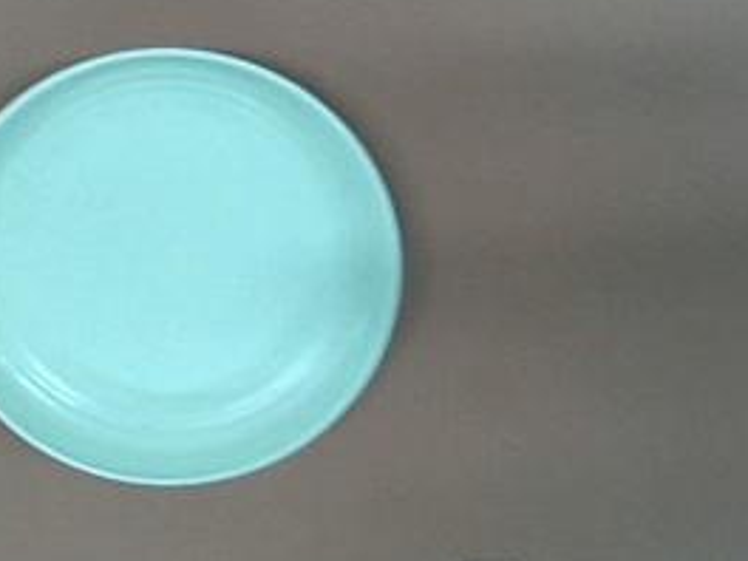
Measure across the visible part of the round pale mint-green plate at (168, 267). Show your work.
Physical size ≈ 19.7 cm
Opposite edges: (168, 49), (168, 483)
Apparent size = 483 - 49 = 434 px
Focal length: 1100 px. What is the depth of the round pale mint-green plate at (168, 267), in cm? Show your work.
Depth = focal length × physical size / apparent size = 1100 × 19.7 / 434 = 49.9 cm
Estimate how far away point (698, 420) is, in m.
0.51
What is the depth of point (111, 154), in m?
0.47
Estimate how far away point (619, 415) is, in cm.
51.4
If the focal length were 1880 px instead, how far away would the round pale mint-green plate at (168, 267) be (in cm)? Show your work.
Depth = focal length × physical size / apparent size = 1880 × 19.7 / 434 = 85.3 cm
